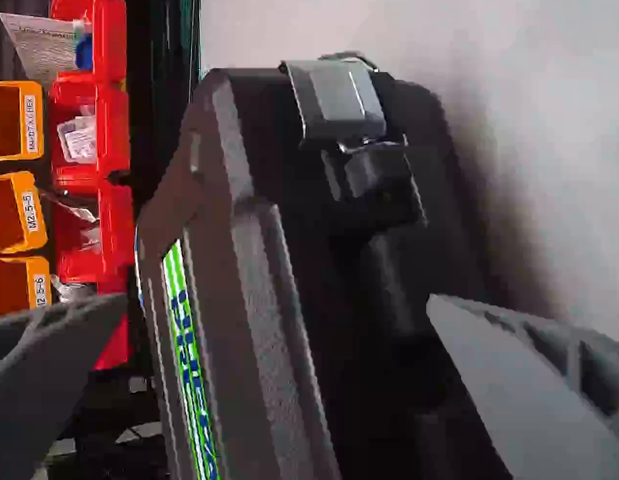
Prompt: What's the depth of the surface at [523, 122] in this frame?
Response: 7 in

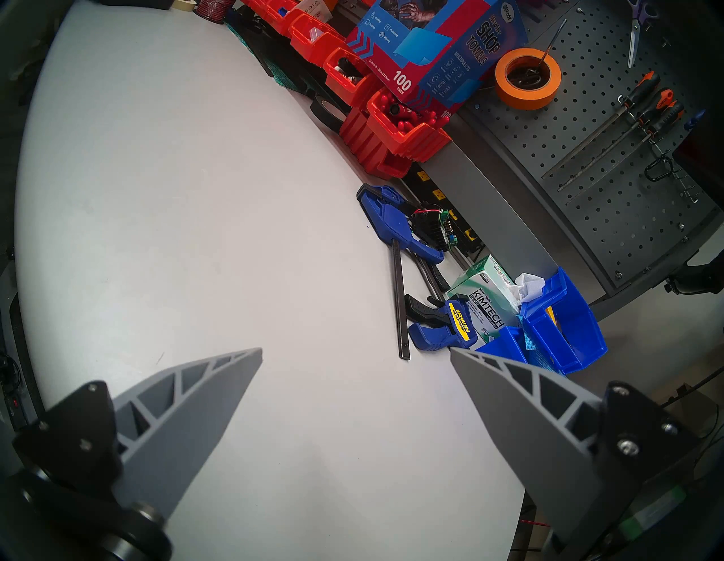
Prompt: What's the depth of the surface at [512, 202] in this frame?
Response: 21 in

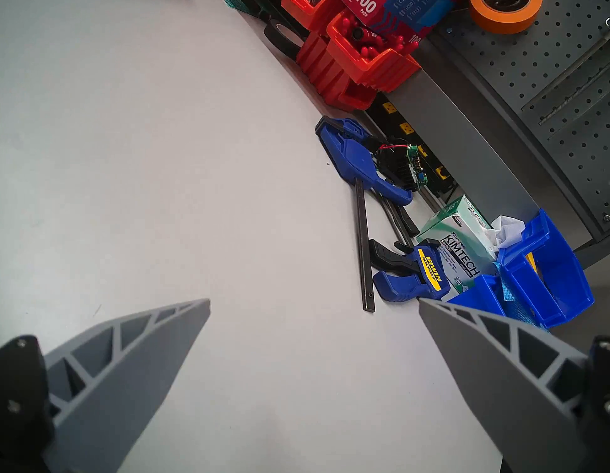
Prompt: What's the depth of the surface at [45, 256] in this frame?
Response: 6 in

